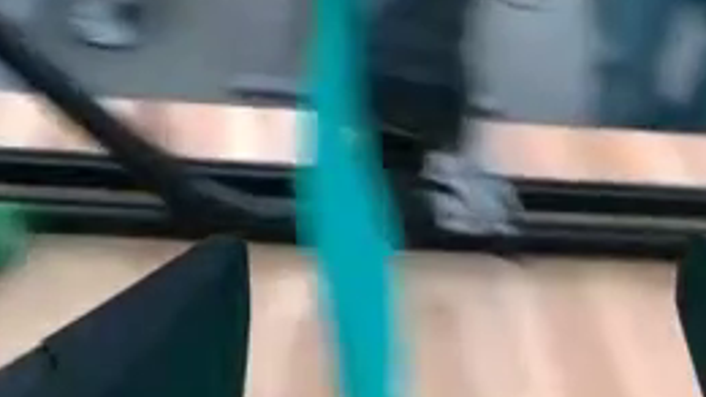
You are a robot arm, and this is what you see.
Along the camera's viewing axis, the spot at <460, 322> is 58.5 centimeters out.
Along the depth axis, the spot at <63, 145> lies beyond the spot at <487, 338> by 11.6 centimeters.
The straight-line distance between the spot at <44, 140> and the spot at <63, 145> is 1.9 centimeters.
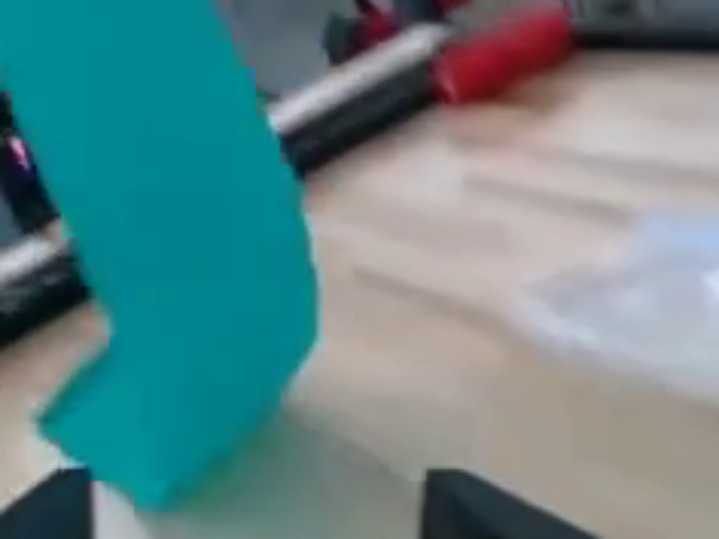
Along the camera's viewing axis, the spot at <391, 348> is 50.7 centimeters out.
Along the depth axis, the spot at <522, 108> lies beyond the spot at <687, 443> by 31.3 centimeters.
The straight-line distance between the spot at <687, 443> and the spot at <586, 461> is 3.6 centimeters.
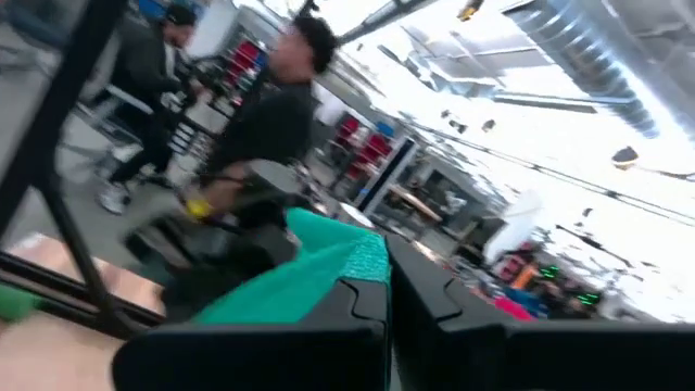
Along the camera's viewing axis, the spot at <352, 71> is 522.6 centimeters out.
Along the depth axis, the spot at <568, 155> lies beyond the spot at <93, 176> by 190.8 centimeters.
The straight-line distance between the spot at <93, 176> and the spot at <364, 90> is 372.2 centimeters.
